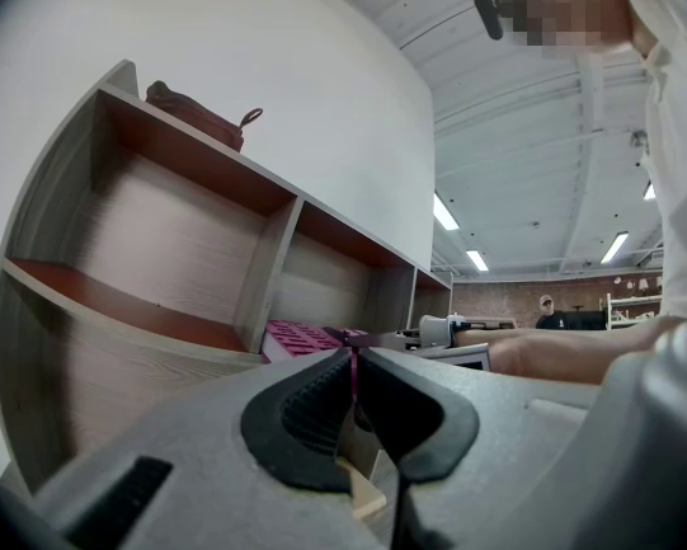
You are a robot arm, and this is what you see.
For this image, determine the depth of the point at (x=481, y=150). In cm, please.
The depth is 140.4cm.
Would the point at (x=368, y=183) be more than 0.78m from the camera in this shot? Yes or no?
No.
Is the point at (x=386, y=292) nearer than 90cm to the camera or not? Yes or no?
Yes.
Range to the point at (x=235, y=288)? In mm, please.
It's roughly 301mm from the lens.
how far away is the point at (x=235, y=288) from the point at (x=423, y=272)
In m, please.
Close to 0.413m.
